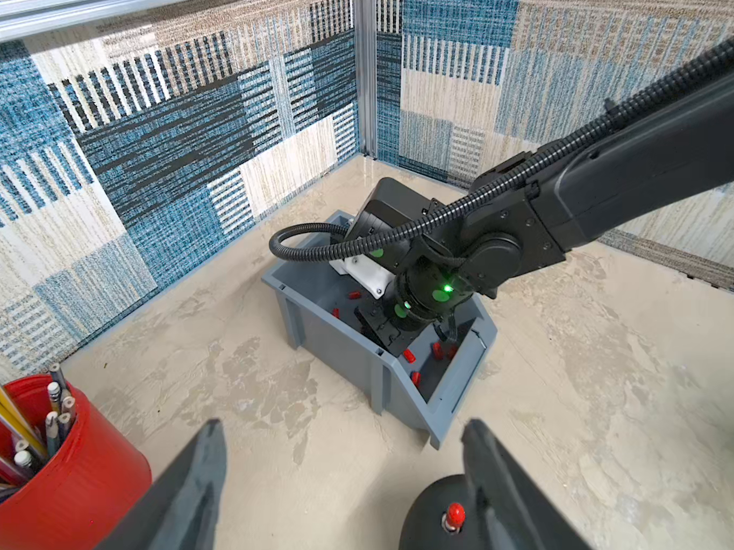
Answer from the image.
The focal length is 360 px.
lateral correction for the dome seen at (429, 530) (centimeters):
6.0 right
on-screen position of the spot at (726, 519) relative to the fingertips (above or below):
below
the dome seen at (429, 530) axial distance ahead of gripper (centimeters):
8.2
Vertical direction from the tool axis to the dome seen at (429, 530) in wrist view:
down
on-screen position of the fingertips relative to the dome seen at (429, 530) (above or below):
above
